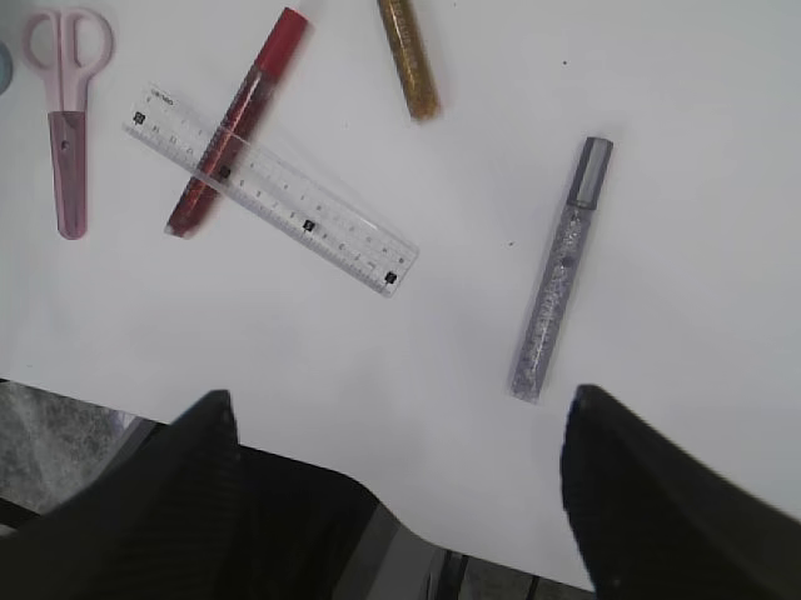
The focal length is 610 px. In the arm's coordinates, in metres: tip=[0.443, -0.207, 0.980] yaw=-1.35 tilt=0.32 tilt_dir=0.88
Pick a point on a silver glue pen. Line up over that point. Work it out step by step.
Silver glue pen: at (560, 270)
Going straight down, the gripper lands at: (466, 261)
Gap right in the image ≈ 0.045 m
Gap up in the image ≈ -0.002 m
Image right, in the arm's axes = (cos(yaw), sin(yaw)) = (cos(-1.35), sin(-1.35)) = (0.219, -0.976)
Image up, in the arm's axes = (-sin(yaw), cos(yaw)) = (0.976, 0.219)
Move = gap right × image right + gap up × image up = 0.045 × (0.219, -0.976) + (-0.002) × (0.976, 0.219) = (0.008, -0.044) m
New position = tip + move = (0.443, -0.207) + (0.008, -0.044) = (0.451, -0.251) m
Distance to move = √(0.008² + (-0.044)²) = 0.045 m
Already lined up (within 0.02 m)? 0.045 ≥ 0.02, so no
